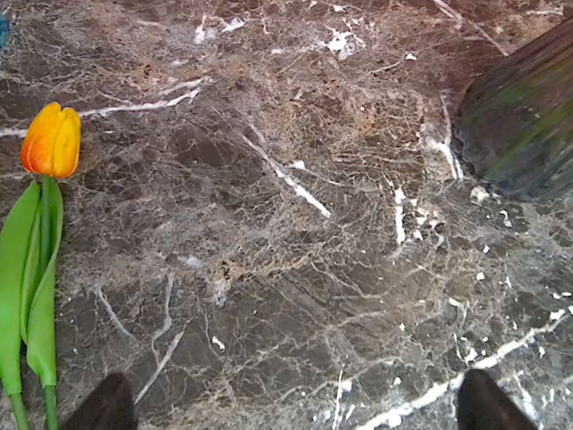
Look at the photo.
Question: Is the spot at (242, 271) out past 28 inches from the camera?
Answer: No.

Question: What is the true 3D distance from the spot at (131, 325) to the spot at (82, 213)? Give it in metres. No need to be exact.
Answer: 0.08 metres.

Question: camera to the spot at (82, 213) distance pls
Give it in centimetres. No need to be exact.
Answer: 31 centimetres.

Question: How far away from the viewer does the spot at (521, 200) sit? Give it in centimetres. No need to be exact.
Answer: 36 centimetres.

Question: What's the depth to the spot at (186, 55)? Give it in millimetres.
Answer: 356 millimetres.

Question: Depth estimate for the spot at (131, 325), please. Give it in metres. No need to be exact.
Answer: 0.30 metres.

